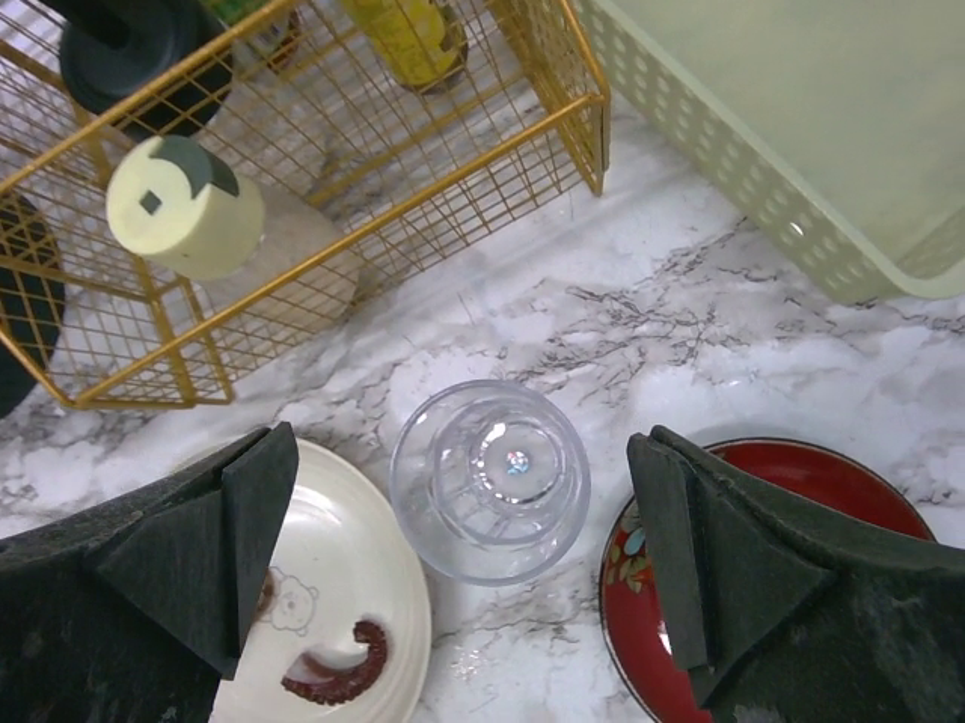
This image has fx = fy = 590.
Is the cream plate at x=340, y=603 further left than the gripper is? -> yes
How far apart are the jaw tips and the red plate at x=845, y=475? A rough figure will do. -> 0.22 m
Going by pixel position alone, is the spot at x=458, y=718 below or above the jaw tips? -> below
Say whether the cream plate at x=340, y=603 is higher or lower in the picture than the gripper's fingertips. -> lower
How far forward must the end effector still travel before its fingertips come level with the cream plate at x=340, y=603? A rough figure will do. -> 0.03 m
